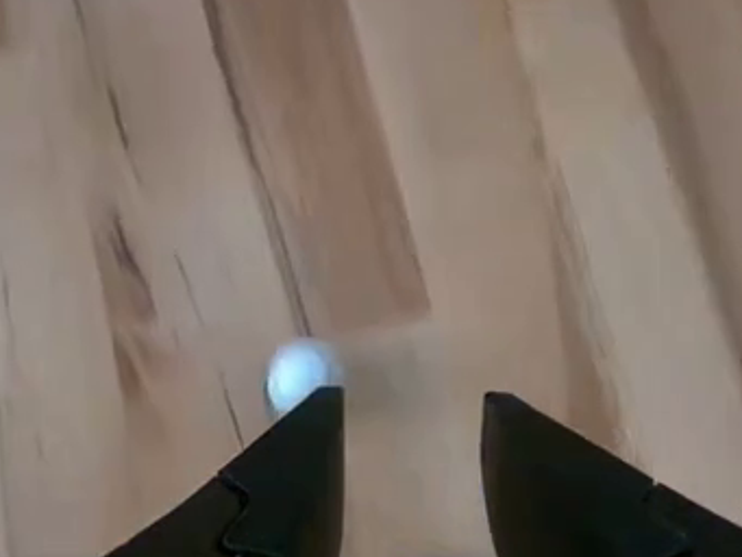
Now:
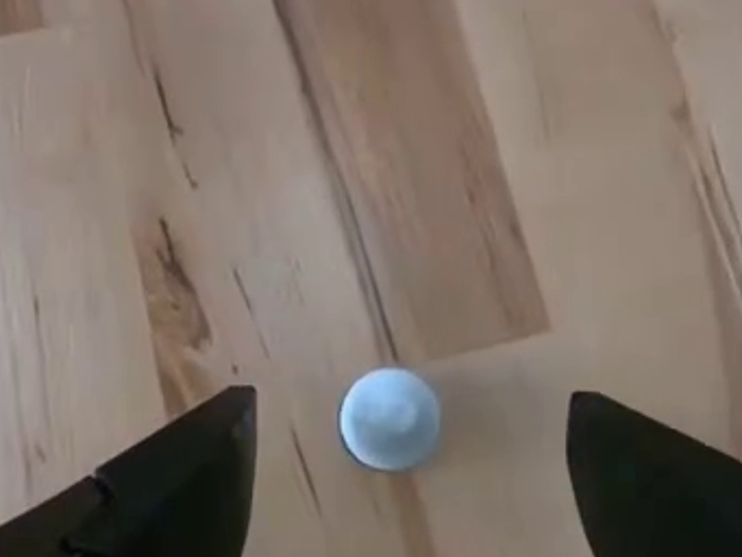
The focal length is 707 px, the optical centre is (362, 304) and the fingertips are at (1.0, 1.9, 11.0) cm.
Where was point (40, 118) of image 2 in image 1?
[9, 127]
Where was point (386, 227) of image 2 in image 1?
[301, 224]
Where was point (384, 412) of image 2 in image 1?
[299, 373]
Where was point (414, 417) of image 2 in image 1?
[324, 368]
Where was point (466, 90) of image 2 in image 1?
[368, 118]
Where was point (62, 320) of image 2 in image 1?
[28, 302]
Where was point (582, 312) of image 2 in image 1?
[457, 298]
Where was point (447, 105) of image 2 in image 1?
[352, 129]
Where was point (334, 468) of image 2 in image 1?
[257, 418]
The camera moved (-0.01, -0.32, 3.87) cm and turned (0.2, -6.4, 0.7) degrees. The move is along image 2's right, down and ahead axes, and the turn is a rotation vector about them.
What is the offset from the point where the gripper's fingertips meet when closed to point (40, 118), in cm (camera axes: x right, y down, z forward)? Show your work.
In image 1: (9, 127)
Lens distortion: small
With the camera's turn undone = (9, 127) rotated by (-0.2, 6.4, -0.7) degrees = (101, 142)
Disparity in x = 101 - 40 = 61 px
Pixels from centre = 101 - 362 = -261 px
Depth = (focal length · move right - pixels from centre · move ahead) / disparity = (707 · (-0.01) - (-261) · 3.87) / 61 = (-7.07 - (-1010.07)) / 61 = 1003 / 61 = 16.4 cm
Right of the camera = (x - centre x) · depth / focal length = (40 - 362) · 16.4 / 707 = -7.5 cm
Down from the camera = (y - centre y) · depth / focal length = (118 - 304) · 16.4 / 707 = -4.3 cm
Offset = (right, down, depth) - fingertips = (-7.5, -4.3, 16.4) - (1.0, 1.9, 11.0) = (-8.5, -6.2, 5.4) cm
If I closed now, would that point be between the fingertips? no
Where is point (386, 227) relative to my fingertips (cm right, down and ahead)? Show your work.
In image 1: (301, 224)
Lens distortion: small
With the camera's turn undone = (301, 224) rotated by (-0.2, 6.4, -0.7) degrees = (379, 227)
Disparity in x = 379 - 386 = -7 px, too small to triangulate
Estimated depth ≈ 16.4 cm
Right of the camera = (x - centre x) · depth / focal length = (386 - 362) · 16.4 / 707 = 0.6 cm
Down from the camera = (y - centre y) · depth / focal length = (227 - 304) · 16.4 / 707 = -1.8 cm
Offset = (right, down, depth) - fingertips = (0.6, -1.8, 16.4) - (1.0, 1.9, 11.0) = (-0.4, -3.7, 5.4) cm
If I closed now, would that point be between the fingertips? no
